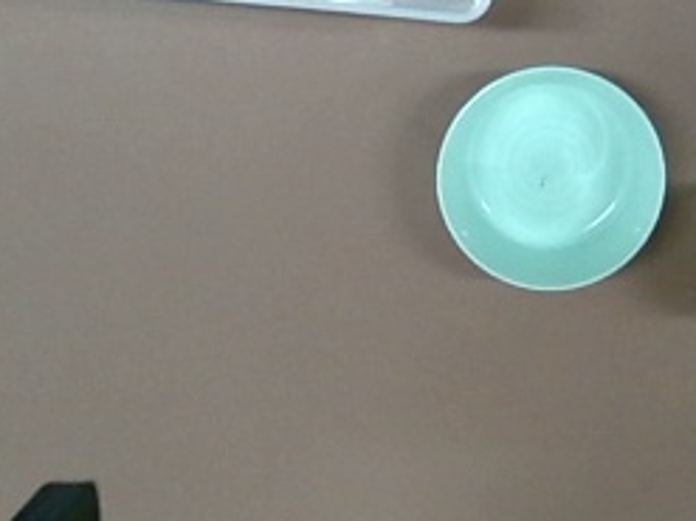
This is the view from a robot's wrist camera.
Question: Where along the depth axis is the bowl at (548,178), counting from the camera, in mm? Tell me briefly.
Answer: Looking through the camera, the bowl at (548,178) is about 615 mm away.

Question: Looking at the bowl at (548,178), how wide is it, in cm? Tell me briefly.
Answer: From the image, the width of the bowl at (548,178) is estimated at 12.5 cm.

